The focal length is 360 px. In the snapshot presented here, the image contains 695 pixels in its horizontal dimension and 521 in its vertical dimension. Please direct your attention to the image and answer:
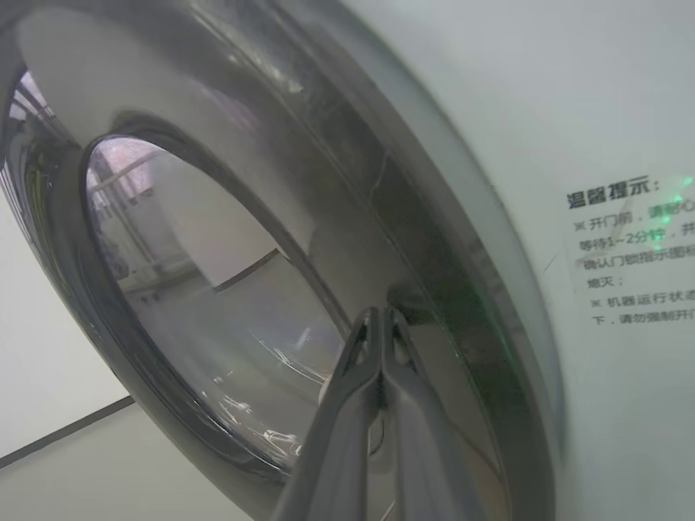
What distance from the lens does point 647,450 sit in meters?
0.096

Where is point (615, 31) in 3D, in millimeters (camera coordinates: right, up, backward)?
(54, 46, -65)

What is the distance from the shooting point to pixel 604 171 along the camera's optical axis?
76 millimetres

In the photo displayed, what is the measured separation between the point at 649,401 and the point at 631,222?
5.3 centimetres

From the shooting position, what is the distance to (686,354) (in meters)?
0.081

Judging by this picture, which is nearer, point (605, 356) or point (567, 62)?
point (567, 62)

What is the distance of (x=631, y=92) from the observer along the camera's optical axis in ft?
0.220

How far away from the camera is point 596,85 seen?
0.070 meters

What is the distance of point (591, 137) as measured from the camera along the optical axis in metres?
0.075

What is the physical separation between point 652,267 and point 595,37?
0.053m

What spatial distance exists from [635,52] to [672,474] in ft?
0.385

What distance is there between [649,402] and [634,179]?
0.210 feet

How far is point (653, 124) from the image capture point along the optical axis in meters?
0.067

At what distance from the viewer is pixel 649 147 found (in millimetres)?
69

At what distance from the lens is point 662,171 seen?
7.0 centimetres

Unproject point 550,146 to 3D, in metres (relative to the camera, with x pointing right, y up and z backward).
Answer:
(0.048, 0.027, -0.080)

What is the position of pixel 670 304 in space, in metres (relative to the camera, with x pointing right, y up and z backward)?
(0.078, -0.011, -0.079)

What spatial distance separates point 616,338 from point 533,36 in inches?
3.09

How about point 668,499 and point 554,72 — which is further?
point 668,499

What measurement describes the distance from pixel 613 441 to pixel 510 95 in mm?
106

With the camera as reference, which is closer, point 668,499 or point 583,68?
point 583,68
